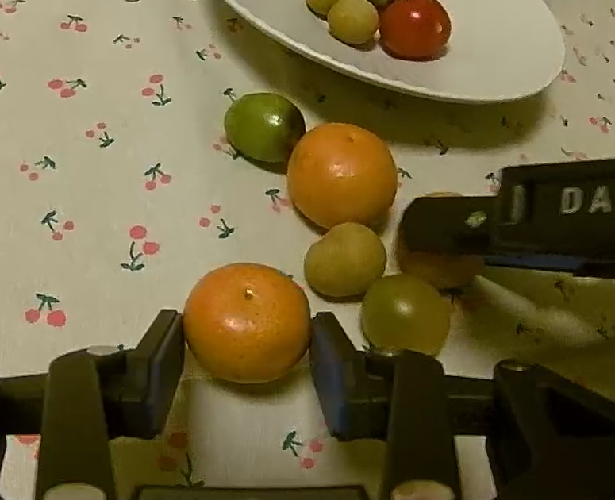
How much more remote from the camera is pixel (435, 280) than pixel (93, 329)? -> The camera's distance to pixel (435, 280) is greater than its distance to pixel (93, 329) by 0.030 m.
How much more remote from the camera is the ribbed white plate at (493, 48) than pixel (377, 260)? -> The camera's distance to the ribbed white plate at (493, 48) is greater than its distance to pixel (377, 260) by 0.101 m.
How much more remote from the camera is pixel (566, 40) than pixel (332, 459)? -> The camera's distance to pixel (566, 40) is greater than its distance to pixel (332, 459) by 0.205 m.
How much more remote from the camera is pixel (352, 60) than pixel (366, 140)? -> The camera's distance to pixel (352, 60) is greater than its distance to pixel (366, 140) by 0.052 m.
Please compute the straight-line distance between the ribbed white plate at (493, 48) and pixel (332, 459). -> As the crow flies, the ribbed white plate at (493, 48) to pixel (332, 459) is 0.235 m.
